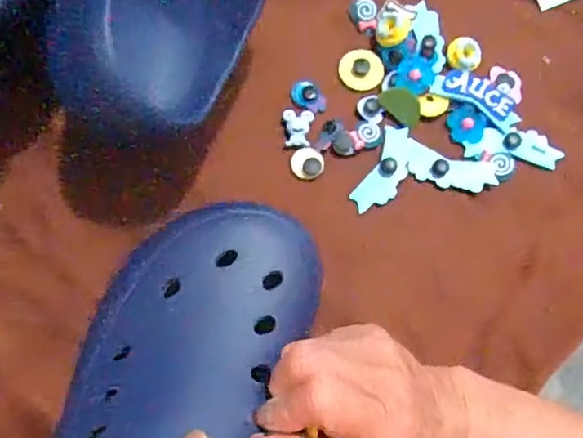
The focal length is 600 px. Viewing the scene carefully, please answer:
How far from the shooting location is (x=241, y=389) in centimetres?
28.0

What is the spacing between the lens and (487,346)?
0.357 m

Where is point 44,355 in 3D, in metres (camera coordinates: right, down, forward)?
(-0.143, 0.079, 0.349)

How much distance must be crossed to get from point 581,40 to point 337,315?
26.6 centimetres

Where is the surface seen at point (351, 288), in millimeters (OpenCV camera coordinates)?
(36, 42, 365)

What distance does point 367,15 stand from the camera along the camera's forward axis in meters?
0.418

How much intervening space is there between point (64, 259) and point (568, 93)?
0.353 meters

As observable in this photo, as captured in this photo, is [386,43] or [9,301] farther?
[386,43]

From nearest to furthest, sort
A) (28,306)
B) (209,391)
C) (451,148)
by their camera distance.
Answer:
(209,391)
(28,306)
(451,148)

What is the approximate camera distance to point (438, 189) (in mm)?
385

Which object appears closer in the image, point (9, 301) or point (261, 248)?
point (261, 248)

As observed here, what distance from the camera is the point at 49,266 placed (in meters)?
0.365

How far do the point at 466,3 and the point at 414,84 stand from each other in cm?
8.4

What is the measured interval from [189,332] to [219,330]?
1.4 centimetres

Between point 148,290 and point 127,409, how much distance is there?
0.190ft

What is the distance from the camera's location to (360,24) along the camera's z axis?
416 mm

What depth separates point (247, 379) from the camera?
0.283 meters

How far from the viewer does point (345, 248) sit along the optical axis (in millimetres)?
373

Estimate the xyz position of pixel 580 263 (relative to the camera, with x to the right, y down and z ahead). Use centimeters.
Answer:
(17.9, 2.8, 37.4)

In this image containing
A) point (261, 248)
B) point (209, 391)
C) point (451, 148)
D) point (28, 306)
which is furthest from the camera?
point (451, 148)

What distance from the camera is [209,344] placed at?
0.961 ft

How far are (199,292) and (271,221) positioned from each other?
5.4 centimetres

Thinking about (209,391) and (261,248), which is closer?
(209,391)
